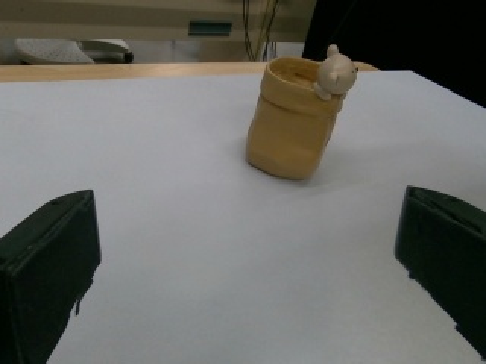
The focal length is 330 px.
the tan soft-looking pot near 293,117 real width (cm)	6.1
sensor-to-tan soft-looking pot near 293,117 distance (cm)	24.6
